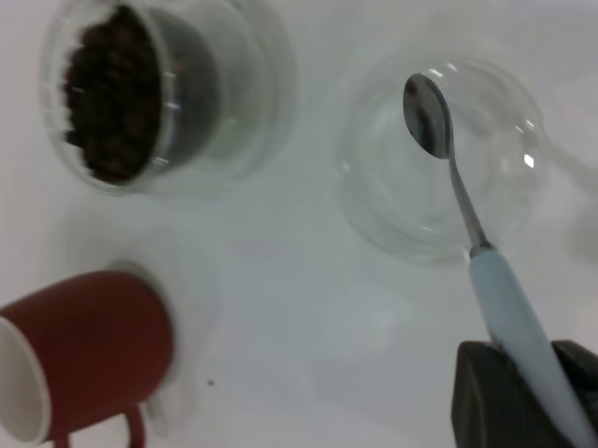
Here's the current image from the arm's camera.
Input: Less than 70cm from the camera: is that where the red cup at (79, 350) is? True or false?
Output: True
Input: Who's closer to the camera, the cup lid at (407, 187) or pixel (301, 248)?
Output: The cup lid at (407, 187)
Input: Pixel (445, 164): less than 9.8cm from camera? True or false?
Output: False
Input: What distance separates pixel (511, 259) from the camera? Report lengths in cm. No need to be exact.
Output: Around 23cm
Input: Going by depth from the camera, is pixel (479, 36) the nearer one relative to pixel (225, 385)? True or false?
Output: True
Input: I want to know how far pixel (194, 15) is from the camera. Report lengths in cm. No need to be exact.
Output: Around 30cm
